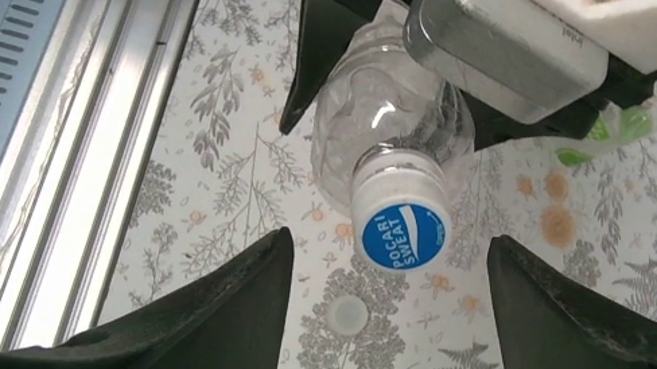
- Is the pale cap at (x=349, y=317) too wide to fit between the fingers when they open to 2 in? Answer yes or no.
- No.
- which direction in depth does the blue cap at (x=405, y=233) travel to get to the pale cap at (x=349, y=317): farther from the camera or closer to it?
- Farther.
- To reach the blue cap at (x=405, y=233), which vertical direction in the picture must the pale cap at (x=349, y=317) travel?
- Up.
